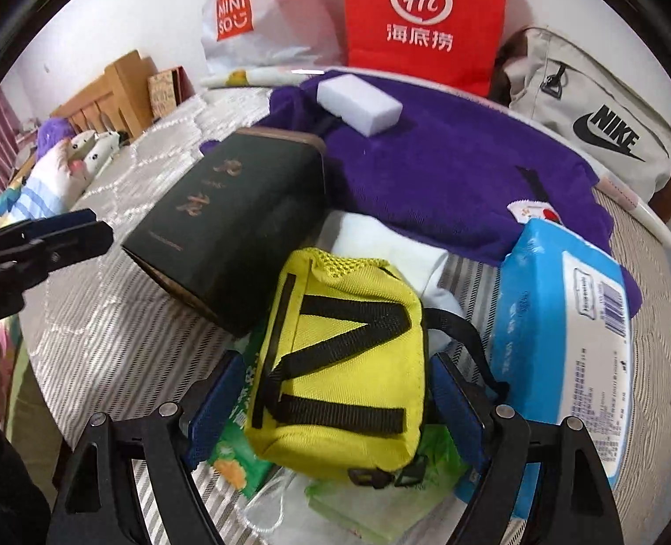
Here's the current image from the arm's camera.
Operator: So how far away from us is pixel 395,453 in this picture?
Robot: Approximately 3.1 in
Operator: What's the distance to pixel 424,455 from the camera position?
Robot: Approximately 3.7 in
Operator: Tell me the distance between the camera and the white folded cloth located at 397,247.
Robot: Approximately 5.5 in
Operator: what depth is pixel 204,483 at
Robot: Approximately 4.2 in
